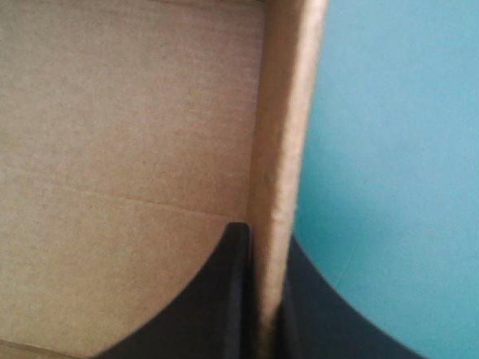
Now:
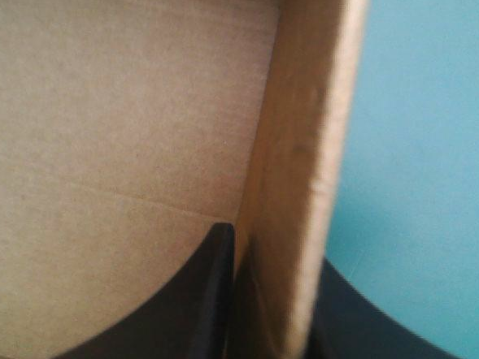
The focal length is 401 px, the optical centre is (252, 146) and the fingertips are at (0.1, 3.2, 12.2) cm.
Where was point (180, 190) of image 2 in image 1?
[186, 192]
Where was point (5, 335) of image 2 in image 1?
[42, 330]
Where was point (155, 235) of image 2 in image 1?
[167, 234]
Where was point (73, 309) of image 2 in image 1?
[100, 304]
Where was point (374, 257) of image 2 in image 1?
[368, 258]
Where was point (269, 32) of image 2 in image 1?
[259, 36]
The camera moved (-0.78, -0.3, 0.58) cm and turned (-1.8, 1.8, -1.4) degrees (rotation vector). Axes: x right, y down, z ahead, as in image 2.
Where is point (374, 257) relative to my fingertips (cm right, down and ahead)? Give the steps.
In image 1: (368, 258)
Lens distortion: small
With the camera's turn undone = (368, 258) rotated by (1.8, -1.8, 1.4) degrees = (351, 246)
Parallax in x = 351 - 374 = -23 px
Pixels from centre = 351 - 252 = 99 px
Depth = (focal length × move right - pixels from centre × move ahead) / parallax = (401 × (-0.78) - 99 × 0.58) / (-23) = (-312.78 - 57.42) / (-23) = -370.2 / (-23) = 16.1 cm
Right of the camera = (x - centre x) × depth / focal length = (374 - 252) × 16.1 / 401 = 4.9 cm
Down from the camera = (y - centre y) × depth / focal length = (257 - 146) × 16.1 / 401 = 4.5 cm
From the fingertips = (right, down, depth) - fingertips = (4.9, 4.5, 16.1) - (0.1, 3.2, 12.2) = (4.8, 1.3, 3.9) cm
Between the fingers? no
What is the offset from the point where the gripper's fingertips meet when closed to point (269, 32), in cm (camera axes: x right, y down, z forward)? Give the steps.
In image 1: (259, 36)
Lens distortion: small
With the camera's turn undone = (259, 36) rotated by (1.8, -1.8, 1.4) degrees = (249, 22)
Parallax in x = 249 - 269 = -20 px
Pixels from centre = 249 - 252 = -3 px
Depth = (focal length × move right - pixels from centre × move ahead) / parallax = (401 × (-0.78) - (-3) × 0.58) / (-20) = (-312.78 - (-1.74)) / (-20) = -311.04 / (-20) = 15.6 cm
Right of the camera = (x - centre x) × depth / focal length = (269 - 252) × 15.6 / 401 = 0.7 cm
Down from the camera = (y - centre y) × depth / focal length = (32 - 146) × 15.6 / 401 = -4.4 cm
From the fingertips = (right, down, depth) - fingertips = (0.7, -4.4, 15.6) - (0.1, 3.2, 12.2) = (0.6, -7.6, 3.4) cm
Between the fingers? no
